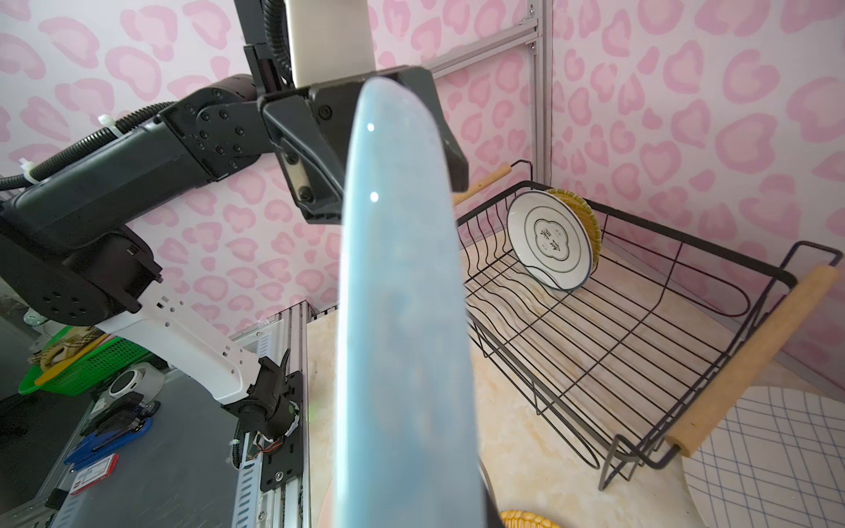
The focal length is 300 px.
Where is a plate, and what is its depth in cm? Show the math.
Position in the image: (547, 232)
Edges: (516, 199), (584, 282)
Apparent span = √((584 − 516)² + (282 − 199)²) = 107 px
Actual span ≈ 19.4 cm
Depth = focal length × actual span / apparent span = 300 × 19.4 / 107 = 54.4 cm
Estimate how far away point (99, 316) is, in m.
0.308
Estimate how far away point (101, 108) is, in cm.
50.4
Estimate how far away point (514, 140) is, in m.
0.759
